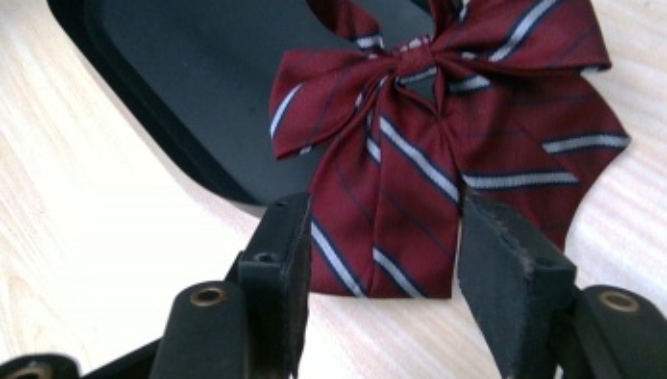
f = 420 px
The point at (12, 147) or the point at (279, 168), which one's closer?
A. the point at (279, 168)
B. the point at (12, 147)
A
Tell me the distance from the camera to the point at (245, 306).
A. 2.1 cm
B. 3.8 cm
C. 1.2 cm
D. 6.7 cm
D
Pick the farther one: the point at (293, 303) or the point at (264, 2).
A. the point at (264, 2)
B. the point at (293, 303)
A
